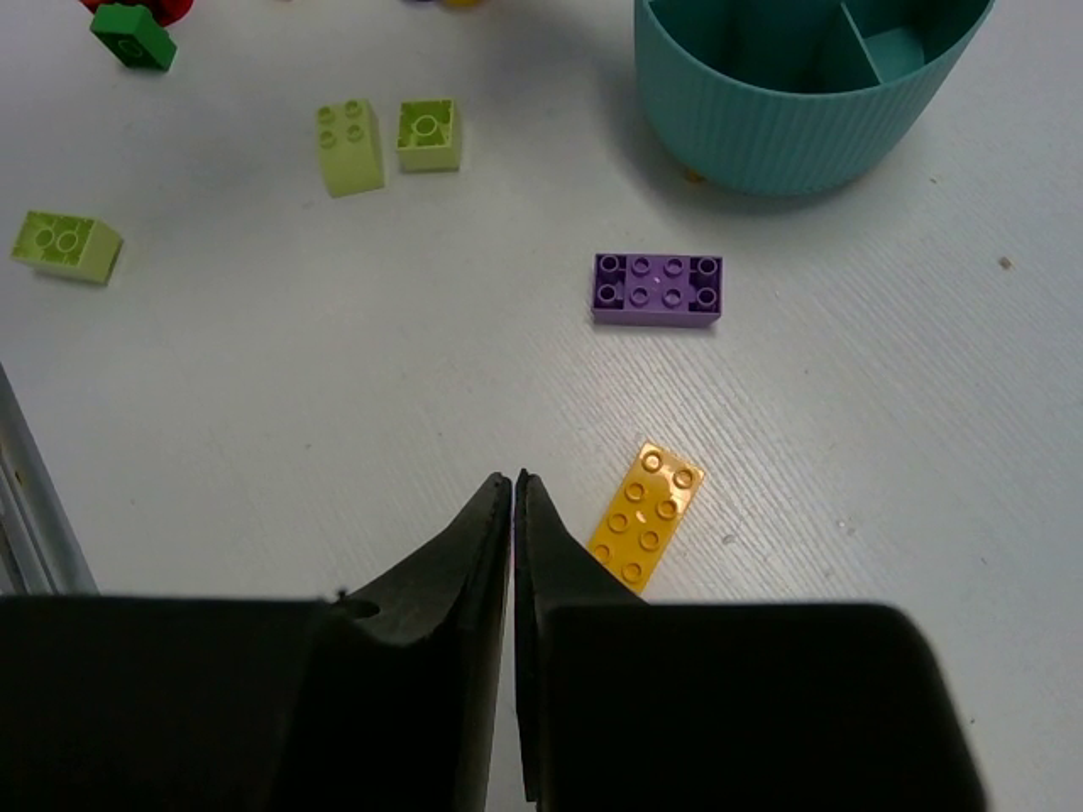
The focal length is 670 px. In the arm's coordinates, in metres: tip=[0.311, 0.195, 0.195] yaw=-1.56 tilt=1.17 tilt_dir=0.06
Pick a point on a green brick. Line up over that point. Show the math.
Green brick: pixel (126, 29)
Where the gripper would land: (568, 553)
Gap right in the picture ≈ -0.266 m
Gap up in the picture ≈ 0.306 m
Picture right, in the arm's axes = (cos(yaw), sin(yaw)) = (cos(-1.56), sin(-1.56)) = (0.011, -1.000)
Picture up, in the arm's axes = (-sin(yaw), cos(yaw)) = (1.000, 0.011)
Move = gap right × picture right + gap up × picture up = -0.266 × (0.011, -1.000) + 0.306 × (1.000, 0.011) = (0.303, 0.269) m
Target = tip + move = (0.311, 0.195) + (0.303, 0.269) = (0.614, 0.464) m
Distance to move = √(0.303² + 0.269²) = 0.405 m
Lined up to begin with (within 0.02 m)? 0.405 ≥ 0.02, so no
